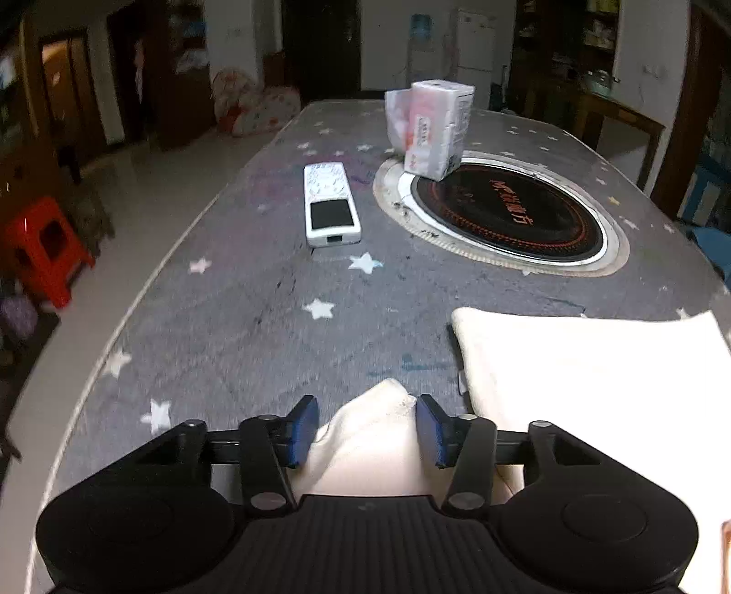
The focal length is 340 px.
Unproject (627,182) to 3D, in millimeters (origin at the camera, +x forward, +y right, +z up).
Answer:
(477, 507, 270)

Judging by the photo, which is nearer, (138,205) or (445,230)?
(445,230)

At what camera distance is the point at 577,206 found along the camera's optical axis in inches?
14.47

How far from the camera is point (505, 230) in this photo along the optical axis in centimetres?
31.4

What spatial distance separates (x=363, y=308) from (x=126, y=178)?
3.326 meters

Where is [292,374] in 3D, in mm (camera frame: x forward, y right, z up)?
(191, -43, -30)

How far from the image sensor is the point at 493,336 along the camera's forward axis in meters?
0.194

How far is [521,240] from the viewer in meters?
0.302

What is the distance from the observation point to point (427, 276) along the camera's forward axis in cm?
25.2

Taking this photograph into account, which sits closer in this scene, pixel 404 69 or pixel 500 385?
pixel 500 385

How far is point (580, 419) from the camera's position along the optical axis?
159 mm

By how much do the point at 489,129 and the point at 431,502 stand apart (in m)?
0.724

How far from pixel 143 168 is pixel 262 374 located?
3.367 meters

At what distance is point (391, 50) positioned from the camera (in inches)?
132.42

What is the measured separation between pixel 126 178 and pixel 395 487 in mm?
3401

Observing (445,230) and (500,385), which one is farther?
(445,230)

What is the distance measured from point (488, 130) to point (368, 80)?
4177mm

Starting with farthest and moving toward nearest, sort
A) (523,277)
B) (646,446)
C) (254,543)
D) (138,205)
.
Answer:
(138,205)
(523,277)
(646,446)
(254,543)

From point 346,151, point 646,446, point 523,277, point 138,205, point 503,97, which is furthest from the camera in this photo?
point 503,97

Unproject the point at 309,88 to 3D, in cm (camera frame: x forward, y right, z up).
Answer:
(363.2, -76.2, 303.9)

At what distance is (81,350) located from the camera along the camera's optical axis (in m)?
1.028

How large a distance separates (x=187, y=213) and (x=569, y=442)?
6.827ft

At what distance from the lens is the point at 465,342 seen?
0.190m
